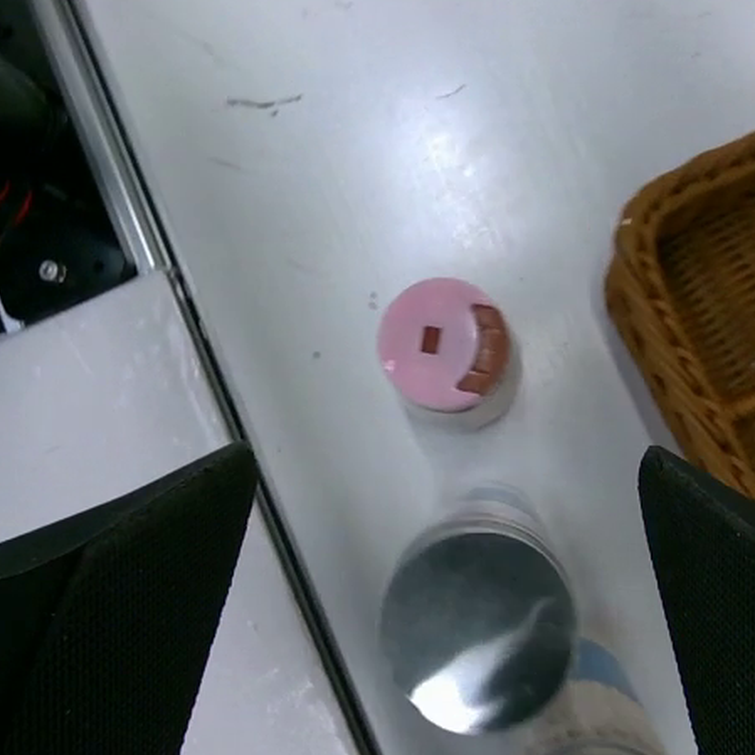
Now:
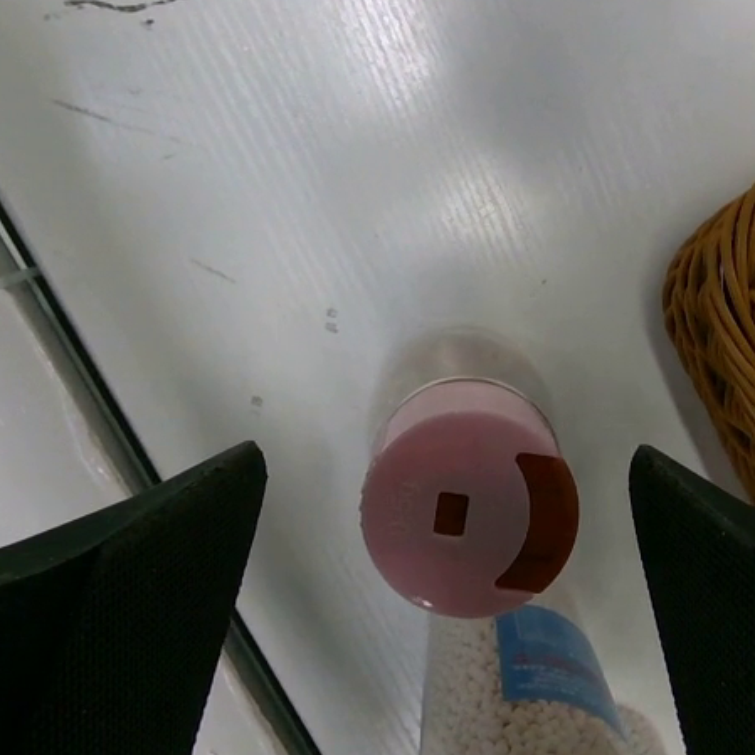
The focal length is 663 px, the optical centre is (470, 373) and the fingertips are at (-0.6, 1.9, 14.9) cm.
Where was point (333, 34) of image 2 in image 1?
[389, 121]
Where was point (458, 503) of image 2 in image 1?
[436, 333]
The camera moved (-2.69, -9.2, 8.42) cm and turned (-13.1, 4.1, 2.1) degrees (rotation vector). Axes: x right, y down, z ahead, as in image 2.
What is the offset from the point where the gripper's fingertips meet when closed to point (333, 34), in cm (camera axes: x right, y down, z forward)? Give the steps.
Same point in image 1: (389, 121)
Lens distortion: small
Without the rotation = (389, 121) rotated by (13.1, -4.1, -2.1) degrees = (313, -73)
Parallax in y = -73 - 34 = -107 px
Pixels from centre = -73 - 373 = -446 px
Depth = (focal length * move down - pixels from centre * move ahead) / parallax = (663 * (-9.2) - (-446) * 8.42) / (-107) = (-6099.6 - (-3755.32)) / (-107) = -2344.28 / (-107) = 21.9 cm
Right of the camera = (x - centre x) * depth / focal length = (333 - 470) * 21.9 / 663 = -4.5 cm
Down from the camera = (y - centre y) * depth / focal length = (34 - 373) * 21.9 / 663 = -11.2 cm
From the fingertips = (right, down, depth) - fingertips = (-4.5, -11.2, 21.9) - (-0.6, 1.9, 14.9) = (-3.9, -13.1, 7.0) cm
Between the fingers? no
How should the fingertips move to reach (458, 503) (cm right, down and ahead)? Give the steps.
Same point in image 1: (436, 333)
Lens distortion: small
Without the rotation = (436, 333) rotated by (13.1, -4.1, -2.1) degrees = (381, 177)
Parallax in y = 177 - 503 = -326 px
Pixels from centre = 177 - 373 = -196 px
Depth = (focal length * move down - pixels from centre * move ahead) / parallax = (663 * (-9.2) - (-196) * 8.42) / (-326) = (-6099.6 - (-1650.32)) / (-326) = -4449.28 / (-326) = 13.6 cm
Right of the camera = (x - centre x) * depth / focal length = (458 - 470) * 13.6 / 663 = -0.2 cm
Down from the camera = (y - centre y) * depth / focal length = (503 - 373) * 13.6 / 663 = 2.7 cm
From the fingertips = (right, down, depth) - fingertips = (-0.2, 2.7, 13.6) - (-0.6, 1.9, 14.9) = (0.4, 0.8, -1.3) cm
Between the fingers? yes
